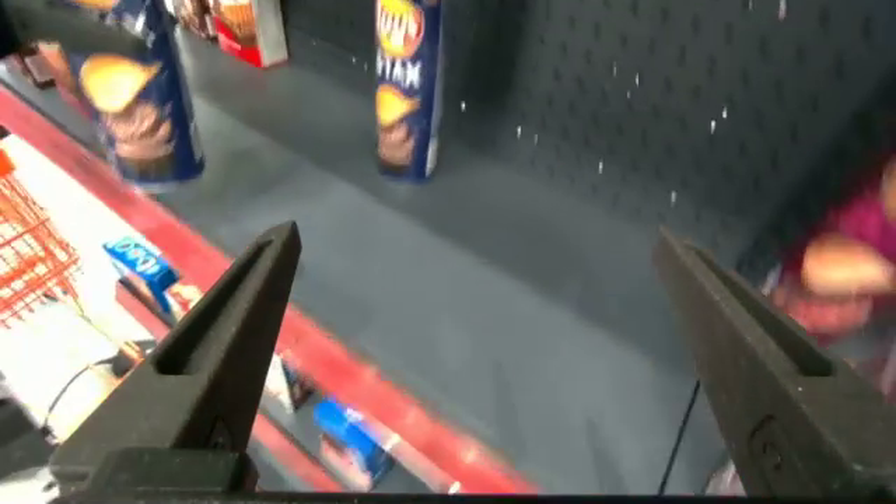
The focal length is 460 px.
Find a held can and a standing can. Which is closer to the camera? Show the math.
Held can: pixel (140, 97), depth ≈ 31.4 cm
Standing can: pixel (406, 84), depth ≈ 40.1 cm
Compare the depths: 31.4 < 40.1
Closer: held can
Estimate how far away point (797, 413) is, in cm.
7.1
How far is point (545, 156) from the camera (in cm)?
48.9
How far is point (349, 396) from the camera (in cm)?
33.0
